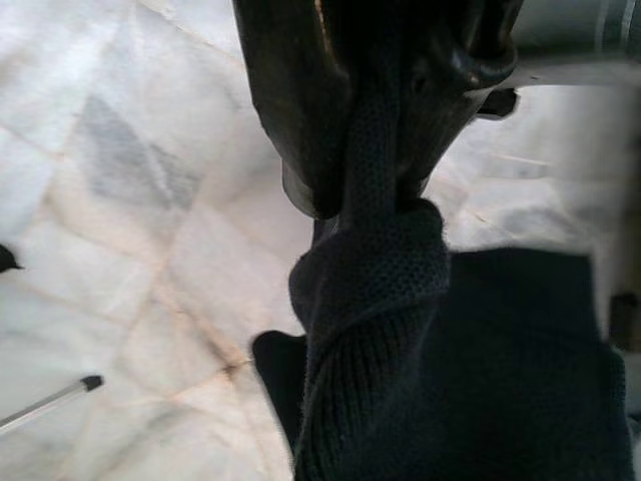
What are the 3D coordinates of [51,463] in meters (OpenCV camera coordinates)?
(-0.581, 0.465, 0.857)

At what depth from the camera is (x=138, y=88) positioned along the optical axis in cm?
70.1

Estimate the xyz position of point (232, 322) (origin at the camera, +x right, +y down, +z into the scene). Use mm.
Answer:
(-182, 153, 821)

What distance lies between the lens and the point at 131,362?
0.82 m

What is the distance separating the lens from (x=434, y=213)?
2.48 inches

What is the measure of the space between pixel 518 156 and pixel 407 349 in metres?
0.85

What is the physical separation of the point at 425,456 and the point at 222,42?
29.71 inches

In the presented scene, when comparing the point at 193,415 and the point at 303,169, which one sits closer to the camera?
the point at 303,169

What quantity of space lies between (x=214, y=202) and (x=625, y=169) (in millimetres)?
834

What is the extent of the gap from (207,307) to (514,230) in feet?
2.11

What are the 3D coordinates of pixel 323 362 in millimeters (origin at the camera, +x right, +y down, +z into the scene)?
(0, 18, 62)

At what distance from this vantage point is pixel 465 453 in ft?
0.29

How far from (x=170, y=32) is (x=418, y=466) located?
0.78 metres

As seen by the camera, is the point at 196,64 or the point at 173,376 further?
the point at 173,376

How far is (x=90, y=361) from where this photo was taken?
818mm

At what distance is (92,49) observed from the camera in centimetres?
68.3

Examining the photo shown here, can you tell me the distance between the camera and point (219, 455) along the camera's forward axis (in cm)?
88.4

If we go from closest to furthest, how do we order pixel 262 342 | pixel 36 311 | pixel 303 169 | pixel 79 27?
pixel 303 169, pixel 262 342, pixel 79 27, pixel 36 311

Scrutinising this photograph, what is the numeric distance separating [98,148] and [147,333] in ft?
1.20

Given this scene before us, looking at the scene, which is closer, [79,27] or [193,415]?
[79,27]

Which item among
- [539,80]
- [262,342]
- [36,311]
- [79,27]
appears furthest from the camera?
[36,311]

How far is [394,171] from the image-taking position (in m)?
0.06

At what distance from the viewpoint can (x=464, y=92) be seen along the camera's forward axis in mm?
57
